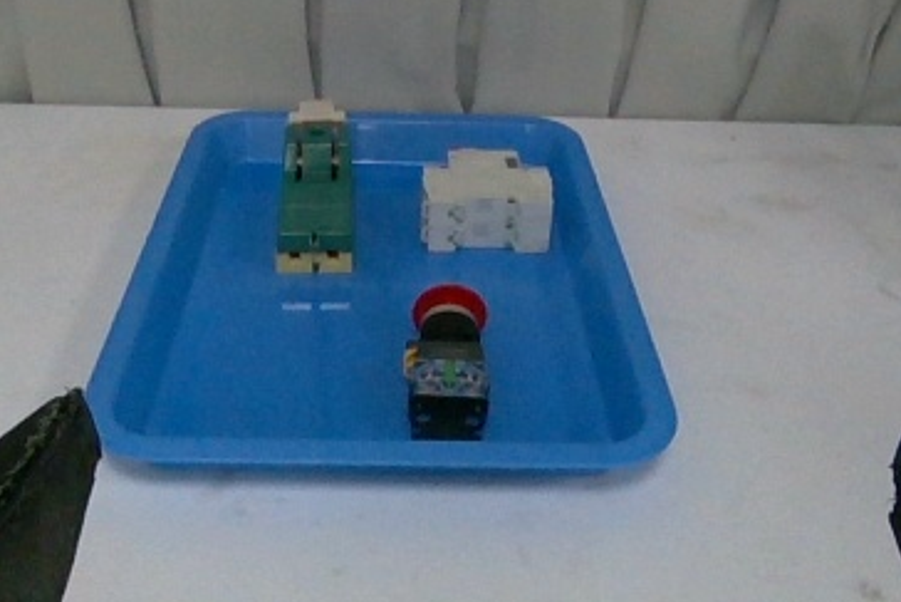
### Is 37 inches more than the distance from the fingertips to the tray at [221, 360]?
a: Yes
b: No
a

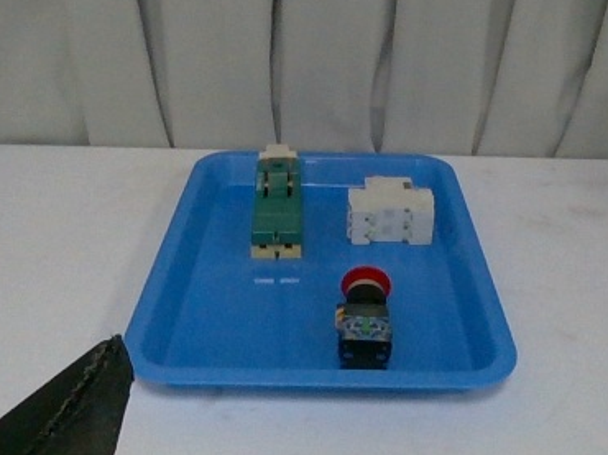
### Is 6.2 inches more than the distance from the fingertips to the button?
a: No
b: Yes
a

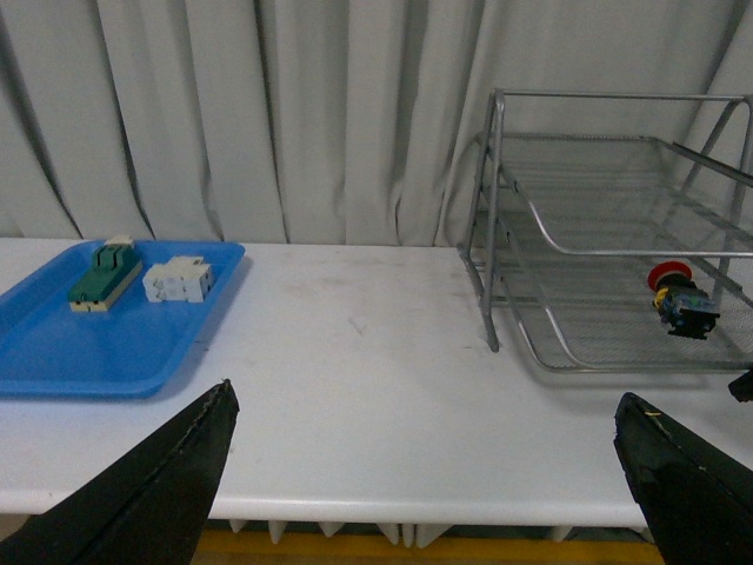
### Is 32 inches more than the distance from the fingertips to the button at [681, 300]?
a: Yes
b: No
a

